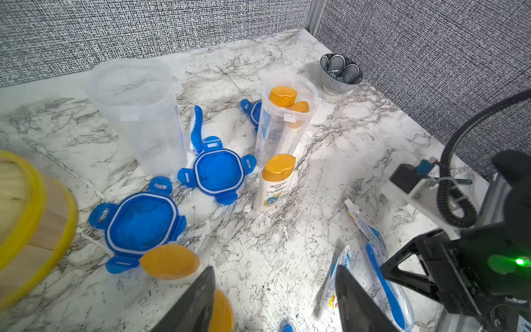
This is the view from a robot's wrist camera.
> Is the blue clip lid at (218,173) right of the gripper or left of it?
left
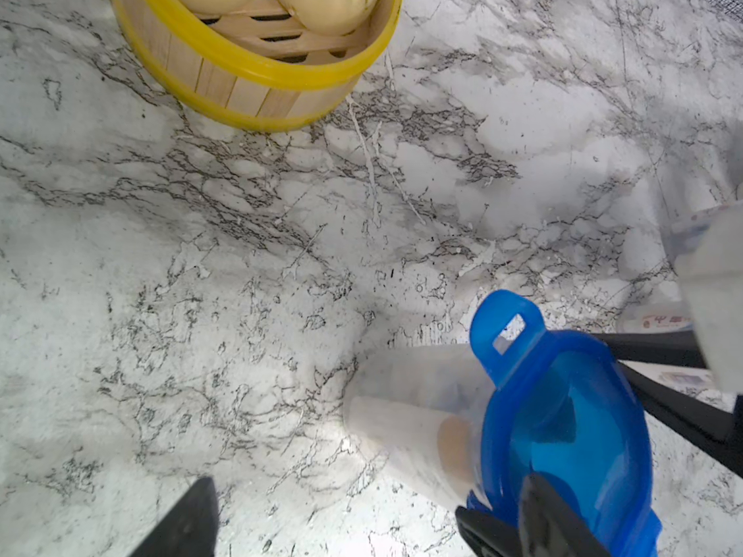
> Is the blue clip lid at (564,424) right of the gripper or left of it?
right
